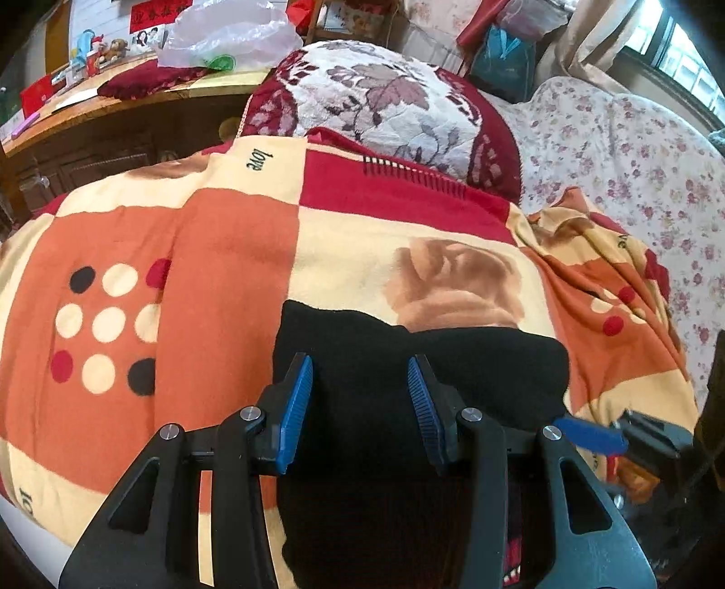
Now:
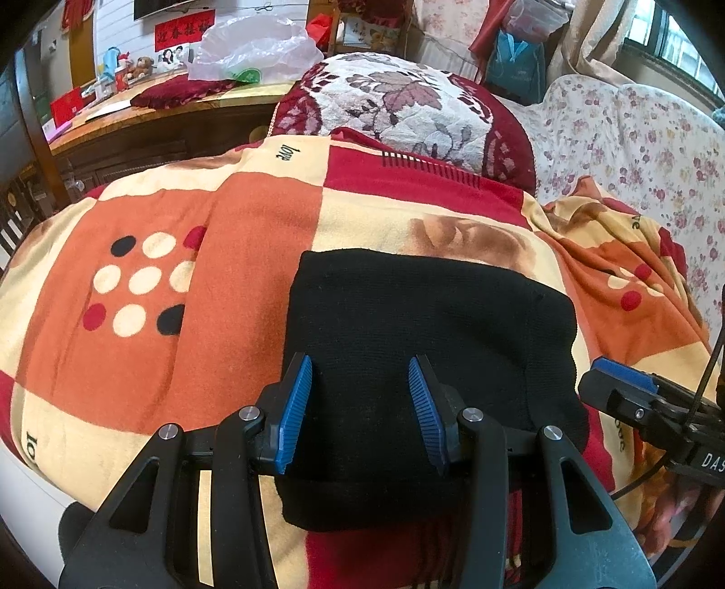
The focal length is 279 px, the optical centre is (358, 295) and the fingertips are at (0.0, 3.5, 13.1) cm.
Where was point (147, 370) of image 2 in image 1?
[127, 431]
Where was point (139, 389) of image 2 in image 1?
[123, 451]
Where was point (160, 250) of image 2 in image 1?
[121, 287]
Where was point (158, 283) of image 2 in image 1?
[123, 329]
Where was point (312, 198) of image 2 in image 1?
[287, 220]
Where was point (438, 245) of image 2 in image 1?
[425, 278]
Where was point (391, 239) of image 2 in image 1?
[375, 273]
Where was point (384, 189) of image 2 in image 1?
[365, 205]
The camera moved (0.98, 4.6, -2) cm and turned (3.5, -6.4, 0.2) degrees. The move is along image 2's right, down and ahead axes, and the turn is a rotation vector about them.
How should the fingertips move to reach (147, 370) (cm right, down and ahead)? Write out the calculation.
Match in image 1: (127, 431)
Lens distortion: too large to triangulate
Depth ≈ 15.0 cm
Right of the camera ≈ -14.8 cm
Down from the camera ≈ 5.3 cm
From the fingertips = (right, down, depth) - fingertips = (-14.8, 5.3, 15.0) - (0.0, 3.5, 13.1) = (-14.8, 1.8, 1.9) cm
Is that point where the fingertips would close? no
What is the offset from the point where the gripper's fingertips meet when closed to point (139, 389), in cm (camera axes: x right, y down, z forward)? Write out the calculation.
Match in image 1: (123, 451)
Lens distortion: too large to triangulate
Depth ≈ 14.1 cm
Right of the camera ≈ -15.2 cm
Down from the camera ≈ 6.5 cm
From the fingertips = (right, down, depth) - fingertips = (-15.2, 6.5, 14.1) - (0.0, 3.5, 13.1) = (-15.2, 3.0, 1.0) cm
Is that point where the fingertips would close? no
